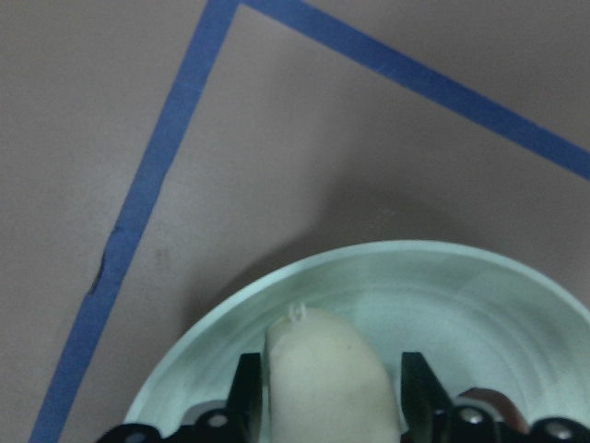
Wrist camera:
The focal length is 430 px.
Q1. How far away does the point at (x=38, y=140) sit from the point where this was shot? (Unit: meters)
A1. It's about 0.144 meters away.

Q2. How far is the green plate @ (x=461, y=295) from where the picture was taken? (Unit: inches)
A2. 6.3 inches from the camera.

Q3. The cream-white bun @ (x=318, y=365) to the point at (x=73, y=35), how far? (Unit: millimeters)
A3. Roughly 134 millimeters in a straight line.

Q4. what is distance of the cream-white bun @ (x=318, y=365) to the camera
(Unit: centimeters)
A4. 13.6 centimeters or so.

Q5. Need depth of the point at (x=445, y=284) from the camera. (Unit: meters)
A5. 0.157 meters, roughly.

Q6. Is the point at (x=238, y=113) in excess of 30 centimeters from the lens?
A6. No

